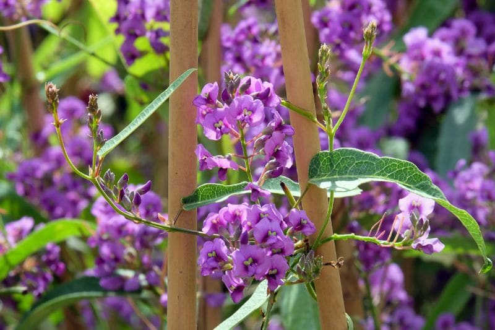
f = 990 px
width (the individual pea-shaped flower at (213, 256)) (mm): 9
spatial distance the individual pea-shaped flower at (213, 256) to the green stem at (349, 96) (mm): 64
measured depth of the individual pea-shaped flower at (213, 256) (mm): 302
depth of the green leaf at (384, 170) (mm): 302
